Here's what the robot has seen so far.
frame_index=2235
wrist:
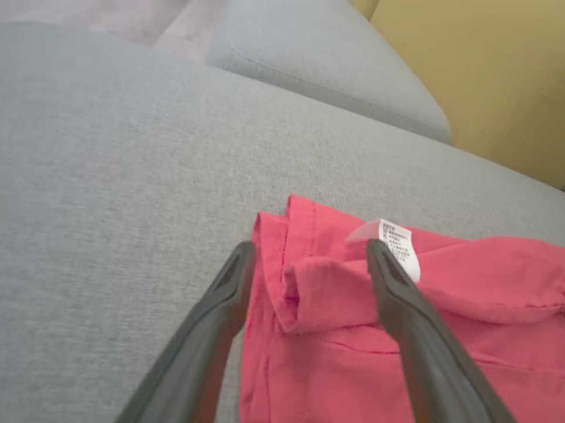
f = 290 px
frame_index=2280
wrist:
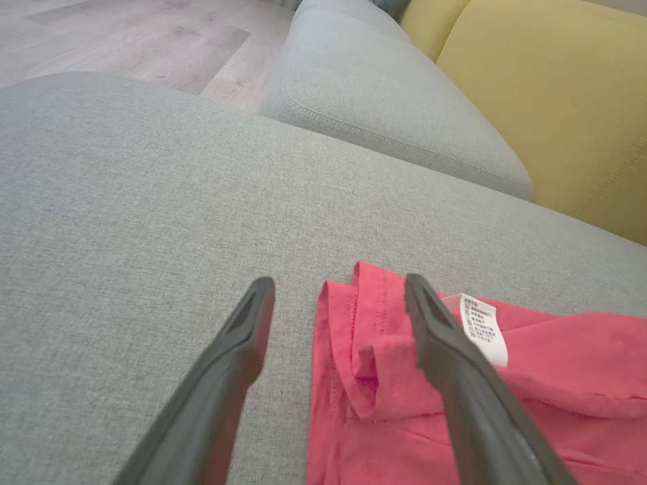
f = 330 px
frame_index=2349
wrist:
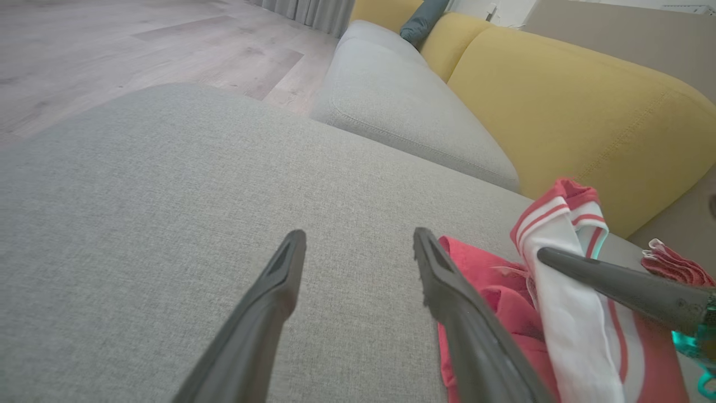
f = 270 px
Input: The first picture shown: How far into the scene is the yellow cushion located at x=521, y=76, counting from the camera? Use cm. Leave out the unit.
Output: 55.2
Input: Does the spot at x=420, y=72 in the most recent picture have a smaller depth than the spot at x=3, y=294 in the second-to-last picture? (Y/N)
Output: N
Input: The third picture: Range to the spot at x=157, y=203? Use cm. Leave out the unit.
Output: 20.4
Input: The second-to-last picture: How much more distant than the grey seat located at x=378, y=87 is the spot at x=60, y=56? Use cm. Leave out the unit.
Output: 47.0
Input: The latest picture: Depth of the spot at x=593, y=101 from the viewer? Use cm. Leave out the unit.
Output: 62.9
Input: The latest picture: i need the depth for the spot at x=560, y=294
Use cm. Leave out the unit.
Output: 16.5
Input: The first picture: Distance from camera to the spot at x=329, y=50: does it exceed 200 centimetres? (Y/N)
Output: N
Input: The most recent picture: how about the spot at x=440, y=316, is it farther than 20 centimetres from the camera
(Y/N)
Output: N
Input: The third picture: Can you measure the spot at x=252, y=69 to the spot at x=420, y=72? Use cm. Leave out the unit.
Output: 92.5
